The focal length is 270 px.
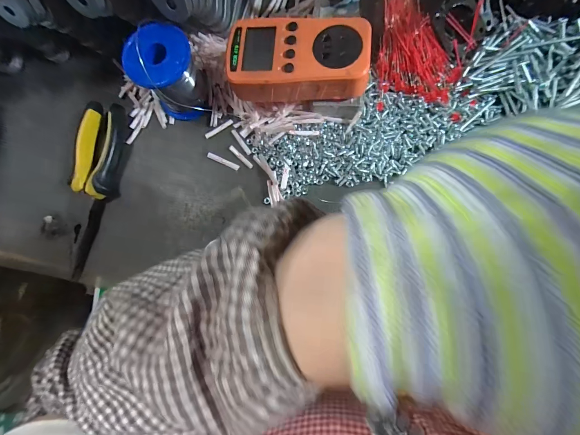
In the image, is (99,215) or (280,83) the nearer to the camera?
(280,83)

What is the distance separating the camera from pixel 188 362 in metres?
0.09

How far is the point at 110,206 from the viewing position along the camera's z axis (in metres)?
0.29

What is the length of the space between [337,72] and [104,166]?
0.25 meters

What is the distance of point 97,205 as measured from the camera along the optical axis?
280mm

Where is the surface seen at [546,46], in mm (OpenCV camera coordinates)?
(240, -160, 251)

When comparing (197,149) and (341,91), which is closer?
(341,91)

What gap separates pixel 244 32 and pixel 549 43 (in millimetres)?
282

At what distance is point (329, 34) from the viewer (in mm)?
227

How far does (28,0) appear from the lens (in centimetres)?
23.2

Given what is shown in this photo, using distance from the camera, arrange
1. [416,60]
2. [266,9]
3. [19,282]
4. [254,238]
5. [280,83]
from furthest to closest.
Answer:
[19,282]
[266,9]
[416,60]
[280,83]
[254,238]

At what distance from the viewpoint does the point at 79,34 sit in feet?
0.96

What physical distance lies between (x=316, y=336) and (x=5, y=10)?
1.186ft

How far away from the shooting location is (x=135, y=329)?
0.327 ft

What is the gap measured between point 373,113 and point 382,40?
2.75 inches

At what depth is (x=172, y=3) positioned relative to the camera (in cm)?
22.6

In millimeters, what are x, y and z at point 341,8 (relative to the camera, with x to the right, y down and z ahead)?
(51, -210, 269)

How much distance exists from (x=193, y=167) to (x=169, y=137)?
0.05 meters

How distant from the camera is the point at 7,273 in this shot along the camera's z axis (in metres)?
0.70

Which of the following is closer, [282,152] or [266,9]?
[282,152]

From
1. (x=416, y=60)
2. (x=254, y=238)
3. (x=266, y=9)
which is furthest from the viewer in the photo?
(x=266, y=9)

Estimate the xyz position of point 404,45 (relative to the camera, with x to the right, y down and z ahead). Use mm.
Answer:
(109, -166, 258)

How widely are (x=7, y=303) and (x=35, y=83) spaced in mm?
738
